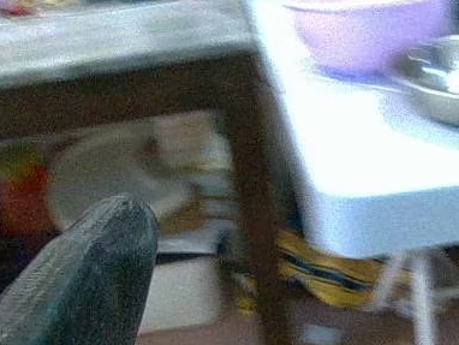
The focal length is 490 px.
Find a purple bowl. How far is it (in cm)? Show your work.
Pixel: (355, 23)
Endpoints: (299, 34), (453, 15)
Span in pixels = √((453 − 299)² + (34 − 15)²) = 155 px
True span ≈ 12.0 cm
Distance from the camera = focal length × true span / span in pixels = 490 × 12.0 / 155 = 37.9 cm
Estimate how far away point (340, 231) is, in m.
0.260
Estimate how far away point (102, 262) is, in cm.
7.5
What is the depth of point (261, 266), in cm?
82.4
